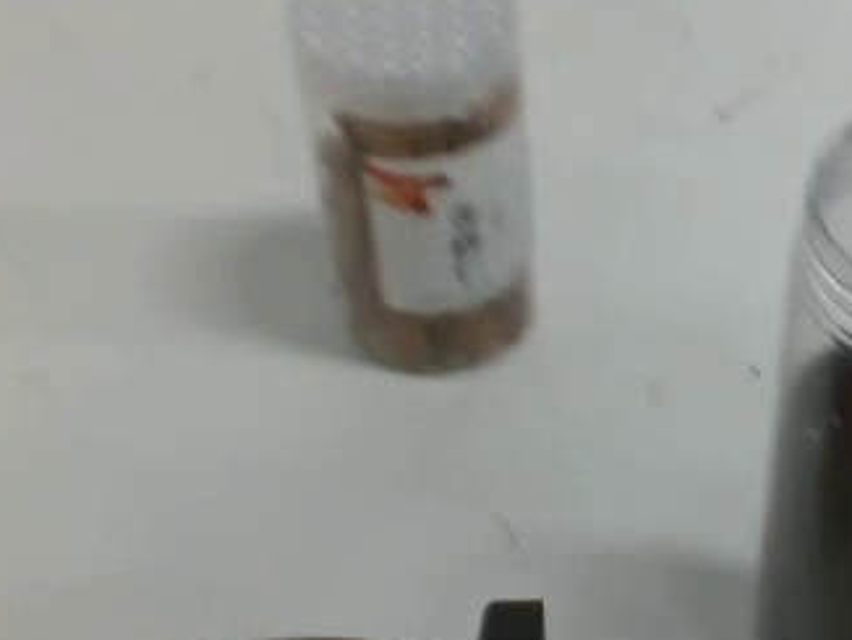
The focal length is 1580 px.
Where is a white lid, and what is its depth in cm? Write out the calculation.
Pixel: (406, 24)
Opposite edges: (294, 30), (516, 30)
Size in pixels = 516 - 294 = 222 px
Real size ≈ 5.9 cm
Distance from the camera = focal length * real size / size in pixels = 1580 * 5.9 / 222 = 42.0 cm
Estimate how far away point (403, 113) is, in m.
0.423
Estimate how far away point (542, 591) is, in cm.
45.1
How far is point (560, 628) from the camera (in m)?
0.443
